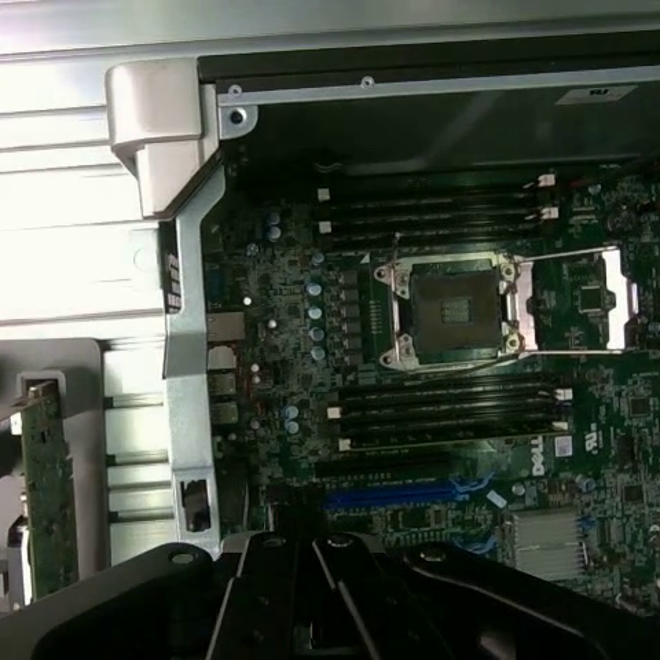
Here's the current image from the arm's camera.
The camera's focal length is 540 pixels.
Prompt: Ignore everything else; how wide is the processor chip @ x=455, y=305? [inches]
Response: ~2.2 inches.

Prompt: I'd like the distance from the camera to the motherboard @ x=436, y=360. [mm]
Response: ~353 millimeters.

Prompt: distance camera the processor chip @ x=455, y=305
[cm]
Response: ~35.2 centimeters.

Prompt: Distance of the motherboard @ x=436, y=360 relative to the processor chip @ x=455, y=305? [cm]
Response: ~3.8 centimeters.

